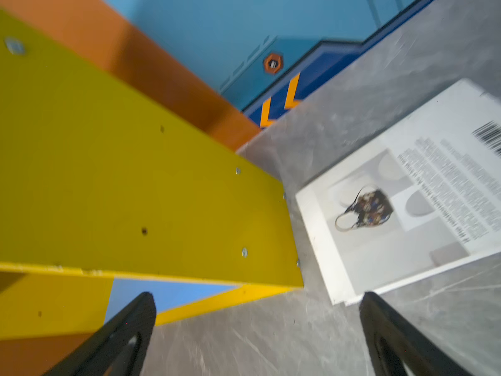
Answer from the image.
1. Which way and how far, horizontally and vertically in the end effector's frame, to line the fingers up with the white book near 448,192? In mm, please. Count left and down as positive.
-214, 26
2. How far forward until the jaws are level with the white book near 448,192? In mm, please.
139
